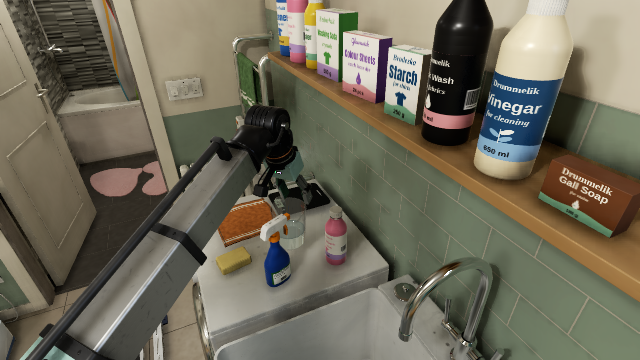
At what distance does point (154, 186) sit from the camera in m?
3.155

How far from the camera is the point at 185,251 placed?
51.5 cm

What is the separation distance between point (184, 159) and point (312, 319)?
1354mm

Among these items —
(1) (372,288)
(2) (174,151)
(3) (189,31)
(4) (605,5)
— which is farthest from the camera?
(2) (174,151)

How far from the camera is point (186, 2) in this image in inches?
64.18

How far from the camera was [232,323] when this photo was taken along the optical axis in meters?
0.950

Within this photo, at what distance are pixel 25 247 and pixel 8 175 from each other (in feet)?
1.329

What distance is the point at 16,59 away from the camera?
6.789 ft

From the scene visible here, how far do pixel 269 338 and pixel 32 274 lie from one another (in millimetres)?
1770

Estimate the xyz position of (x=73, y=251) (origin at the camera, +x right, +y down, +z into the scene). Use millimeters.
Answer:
(-1677, 487, 2368)

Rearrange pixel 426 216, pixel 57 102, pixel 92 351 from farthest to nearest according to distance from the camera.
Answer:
pixel 57 102 → pixel 426 216 → pixel 92 351

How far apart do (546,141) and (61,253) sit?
8.723 ft

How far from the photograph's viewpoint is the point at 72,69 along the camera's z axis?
3.742m

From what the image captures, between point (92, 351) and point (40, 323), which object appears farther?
point (40, 323)

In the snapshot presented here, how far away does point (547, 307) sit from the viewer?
65.0 centimetres

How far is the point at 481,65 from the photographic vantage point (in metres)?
0.499

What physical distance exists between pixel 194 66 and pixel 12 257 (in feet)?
4.564

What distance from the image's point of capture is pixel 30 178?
6.629 ft

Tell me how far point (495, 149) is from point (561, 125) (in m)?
0.182

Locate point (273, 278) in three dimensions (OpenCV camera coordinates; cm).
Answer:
(-13.7, 29.0, 102.6)

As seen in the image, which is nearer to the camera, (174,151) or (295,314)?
(295,314)

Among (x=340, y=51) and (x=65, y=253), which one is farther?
(x=65, y=253)

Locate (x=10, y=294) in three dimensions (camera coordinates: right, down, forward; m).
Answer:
(-1.719, 0.636, 1.933)
